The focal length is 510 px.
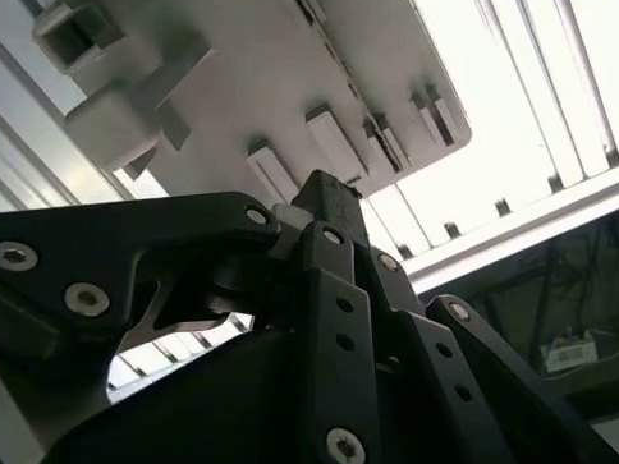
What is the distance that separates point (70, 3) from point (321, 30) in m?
0.143

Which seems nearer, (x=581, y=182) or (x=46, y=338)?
(x=46, y=338)

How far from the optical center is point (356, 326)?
92mm

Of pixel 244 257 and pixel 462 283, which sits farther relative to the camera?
pixel 462 283

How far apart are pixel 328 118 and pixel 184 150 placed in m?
0.103

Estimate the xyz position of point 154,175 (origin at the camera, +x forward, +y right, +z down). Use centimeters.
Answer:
(36.2, -11.2, -4.1)

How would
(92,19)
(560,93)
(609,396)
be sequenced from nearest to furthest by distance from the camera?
1. (92,19)
2. (560,93)
3. (609,396)

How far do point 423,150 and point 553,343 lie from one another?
1358 mm

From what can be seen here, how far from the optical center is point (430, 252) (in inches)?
15.85

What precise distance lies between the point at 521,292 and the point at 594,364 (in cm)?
39.4

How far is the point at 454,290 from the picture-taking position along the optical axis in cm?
139.2

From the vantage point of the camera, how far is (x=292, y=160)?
1.156 ft

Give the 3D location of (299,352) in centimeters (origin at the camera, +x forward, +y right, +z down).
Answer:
(8.3, -0.2, 2.0)

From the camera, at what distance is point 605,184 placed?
368mm

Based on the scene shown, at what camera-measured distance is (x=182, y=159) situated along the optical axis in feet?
1.161

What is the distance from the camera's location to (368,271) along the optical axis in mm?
126

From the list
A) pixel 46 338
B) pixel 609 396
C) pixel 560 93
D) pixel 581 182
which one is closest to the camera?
pixel 46 338

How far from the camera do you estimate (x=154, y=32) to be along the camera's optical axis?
12.17 inches

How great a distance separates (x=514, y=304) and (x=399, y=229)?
3.763 ft

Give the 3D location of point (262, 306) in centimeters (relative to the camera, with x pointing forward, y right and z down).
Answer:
(11.6, -1.1, 1.7)

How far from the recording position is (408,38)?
31.1 centimetres

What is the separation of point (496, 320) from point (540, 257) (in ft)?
0.717

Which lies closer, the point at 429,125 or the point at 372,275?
the point at 372,275
